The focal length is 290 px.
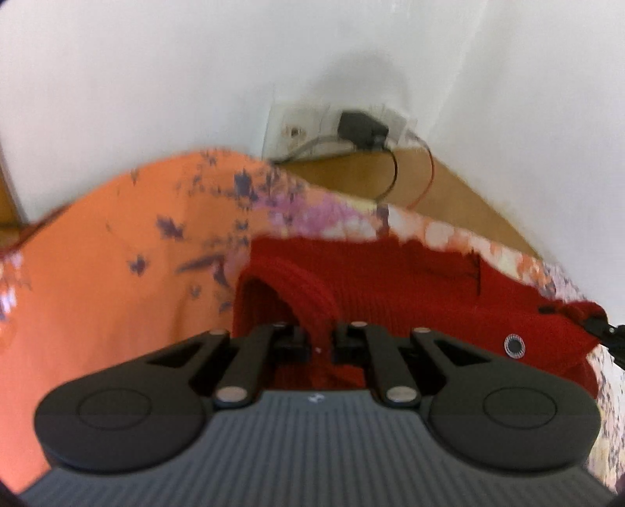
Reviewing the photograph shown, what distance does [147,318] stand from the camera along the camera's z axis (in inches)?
7.88

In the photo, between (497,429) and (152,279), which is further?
(152,279)

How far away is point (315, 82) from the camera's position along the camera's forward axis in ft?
1.17

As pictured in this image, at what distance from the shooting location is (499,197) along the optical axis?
1.751 ft

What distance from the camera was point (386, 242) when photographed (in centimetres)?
32.5

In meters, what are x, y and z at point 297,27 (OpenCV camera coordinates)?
(-0.025, -0.253, 0.277)

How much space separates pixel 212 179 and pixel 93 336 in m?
0.20

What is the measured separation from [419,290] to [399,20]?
39.2cm

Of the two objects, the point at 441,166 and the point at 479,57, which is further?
the point at 441,166

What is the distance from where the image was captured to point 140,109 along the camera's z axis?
239mm

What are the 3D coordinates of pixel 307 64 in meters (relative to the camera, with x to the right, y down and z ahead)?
(-0.014, -0.229, 0.327)

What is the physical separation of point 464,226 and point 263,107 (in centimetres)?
37.3

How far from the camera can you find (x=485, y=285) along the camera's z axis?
0.33 meters

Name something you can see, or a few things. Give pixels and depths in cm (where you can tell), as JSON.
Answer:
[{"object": "floral bedsheet", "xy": [117, 293], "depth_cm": 20.4}, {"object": "red knit garment", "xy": [410, 296]}, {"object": "black adapter", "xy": [361, 129], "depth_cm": 39.4}, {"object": "wall socket plate", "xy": [297, 129], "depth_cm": 39.1}]

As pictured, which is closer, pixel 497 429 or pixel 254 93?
pixel 497 429

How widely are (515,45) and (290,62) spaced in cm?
46.6

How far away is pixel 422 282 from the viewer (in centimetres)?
30.9

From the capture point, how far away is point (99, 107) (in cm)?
20.5
